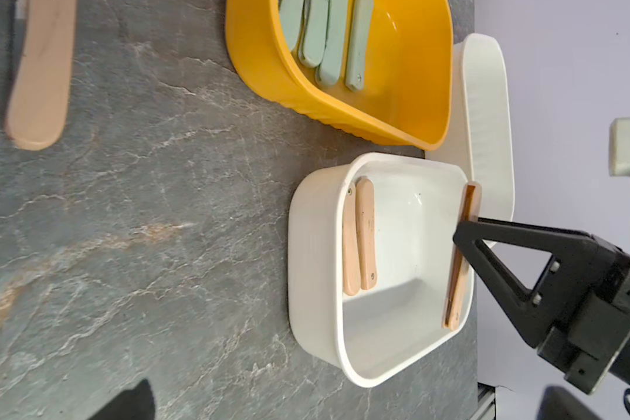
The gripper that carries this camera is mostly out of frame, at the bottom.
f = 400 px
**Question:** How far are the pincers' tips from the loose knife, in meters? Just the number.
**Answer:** 0.201

